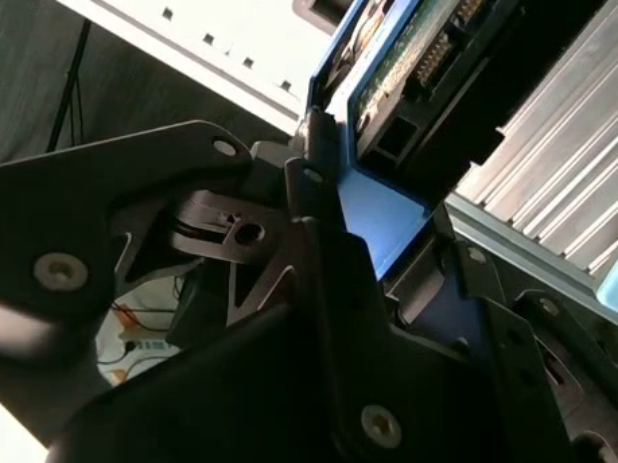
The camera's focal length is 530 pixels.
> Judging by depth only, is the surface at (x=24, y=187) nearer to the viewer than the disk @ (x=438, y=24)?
Yep.
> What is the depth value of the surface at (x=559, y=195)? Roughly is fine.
54 cm.
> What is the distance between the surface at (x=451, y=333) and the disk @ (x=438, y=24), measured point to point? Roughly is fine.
7 cm.
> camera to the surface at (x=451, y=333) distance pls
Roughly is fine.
11 cm.
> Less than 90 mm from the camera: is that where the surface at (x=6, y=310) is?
Yep.
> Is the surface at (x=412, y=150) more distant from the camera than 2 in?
Yep.
